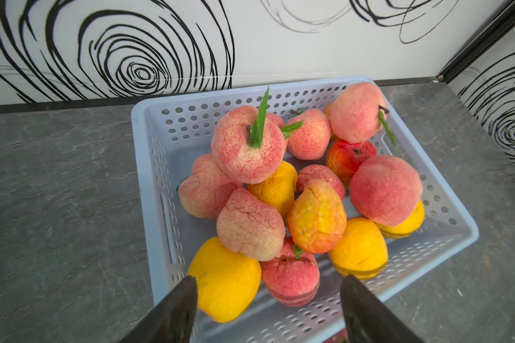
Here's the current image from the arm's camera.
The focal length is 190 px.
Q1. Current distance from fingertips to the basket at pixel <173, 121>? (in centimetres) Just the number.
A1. 21.6

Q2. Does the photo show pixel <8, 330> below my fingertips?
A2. Yes.

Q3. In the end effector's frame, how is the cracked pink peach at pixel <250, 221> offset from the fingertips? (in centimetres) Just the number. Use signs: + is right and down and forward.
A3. [-1.6, 2.2, 7.0]

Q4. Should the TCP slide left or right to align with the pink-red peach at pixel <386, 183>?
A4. right

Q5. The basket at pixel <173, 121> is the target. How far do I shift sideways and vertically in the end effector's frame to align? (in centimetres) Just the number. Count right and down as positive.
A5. [-11.7, -3.4]

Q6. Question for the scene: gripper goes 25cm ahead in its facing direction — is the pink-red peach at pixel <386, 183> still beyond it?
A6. No.

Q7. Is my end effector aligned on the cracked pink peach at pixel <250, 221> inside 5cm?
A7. Yes.

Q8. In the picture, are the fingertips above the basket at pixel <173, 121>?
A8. No.

